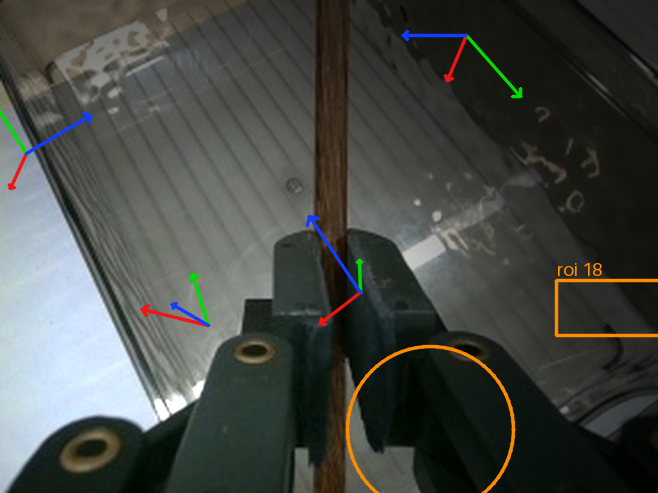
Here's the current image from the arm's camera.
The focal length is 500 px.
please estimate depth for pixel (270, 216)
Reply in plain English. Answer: Estimated at 211 millimetres.
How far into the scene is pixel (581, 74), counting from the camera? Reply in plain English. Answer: That's 166 millimetres.
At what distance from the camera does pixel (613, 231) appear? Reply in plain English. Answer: The depth is 186 millimetres.
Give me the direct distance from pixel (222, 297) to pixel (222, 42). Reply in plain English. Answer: It comes to 133 millimetres.
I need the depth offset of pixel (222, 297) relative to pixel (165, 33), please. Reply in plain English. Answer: Close to -48 millimetres.
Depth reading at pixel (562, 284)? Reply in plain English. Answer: 207 millimetres, roughly.
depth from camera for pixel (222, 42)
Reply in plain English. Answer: Roughly 244 millimetres.
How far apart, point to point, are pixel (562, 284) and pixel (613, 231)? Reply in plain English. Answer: Straight line: 31 millimetres.
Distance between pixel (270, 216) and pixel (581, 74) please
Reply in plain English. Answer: It comes to 123 millimetres.
